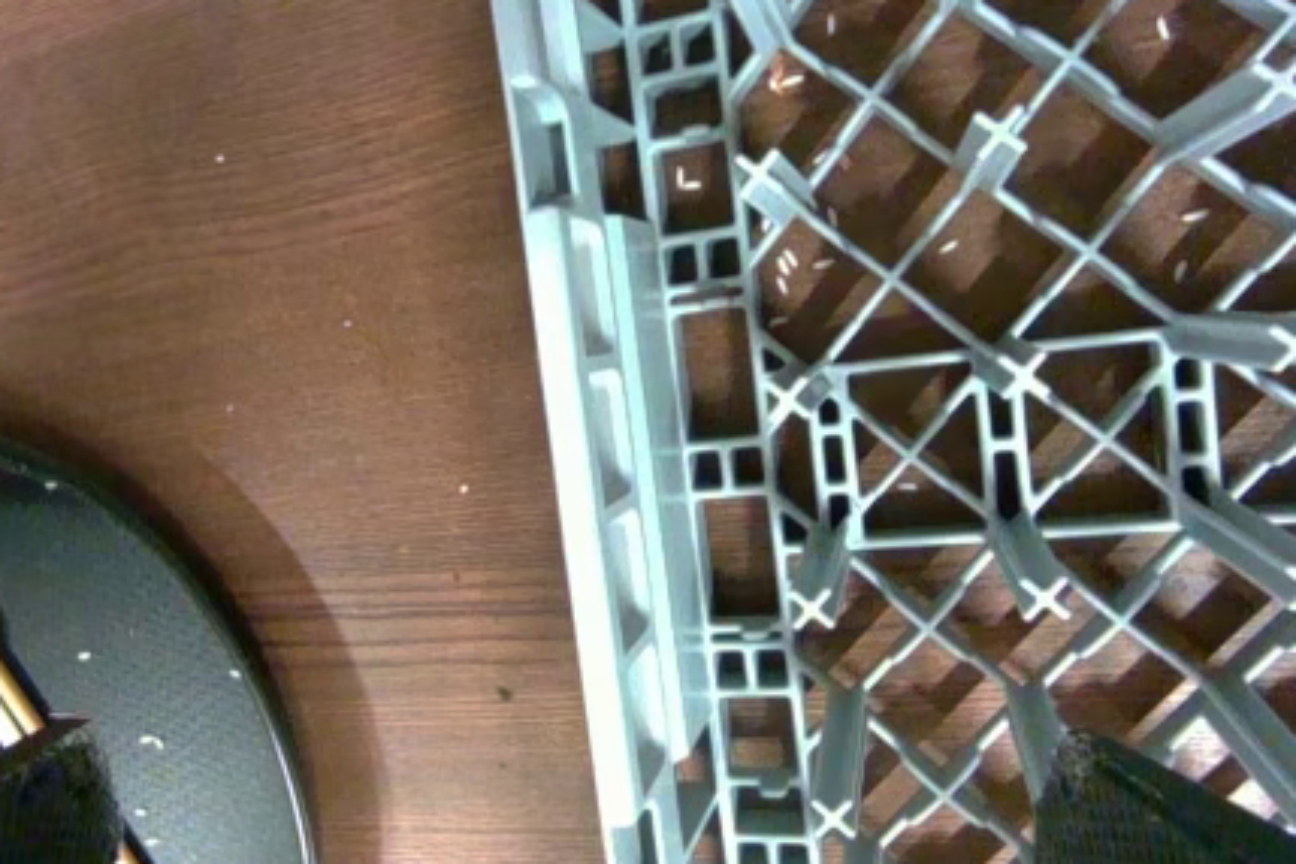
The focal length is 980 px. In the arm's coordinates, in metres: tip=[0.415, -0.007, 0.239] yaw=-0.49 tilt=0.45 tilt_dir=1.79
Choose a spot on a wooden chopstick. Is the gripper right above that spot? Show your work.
Wooden chopstick: at (10, 690)
Going straight down, the gripper lands at: (800, 462)
Gap right in the picture ~ -0.347 m
Gap up in the picture ~ -0.121 m
Picture right, in the arm's axes = (cos(yaw), sin(yaw)) = (cos(-0.49), sin(-0.49)) = (0.882, -0.471)
Picture up, in the arm's axes = (-sin(yaw), cos(yaw)) = (0.471, 0.882)
Move = gap right * picture right + gap up * picture up = -0.347 * (0.882, -0.471) + (-0.121) * (0.471, 0.882) = (-0.363, 0.057) m
Target = tip + move = (0.415, -0.007) + (-0.363, 0.057) = (0.052, 0.050) m
Distance to move = sqrt((-0.363)**2 + 0.057**2) = 0.367 m
Lined up (within 0.02 m)? 0.367 >= 0.02, so no
